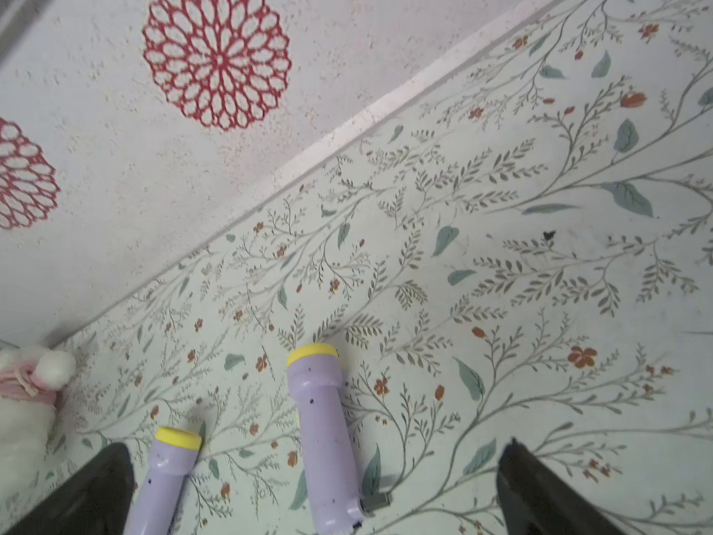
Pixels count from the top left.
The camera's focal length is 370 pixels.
Gripper needs to go left or right to reach the lilac flashlight near (x=173, y=451)? Format: JSON
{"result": "left"}

How far must the end effector move forward until its tips are level with the lilac flashlight near (x=173, y=451), in centimetres? Format: JSON
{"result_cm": 18}

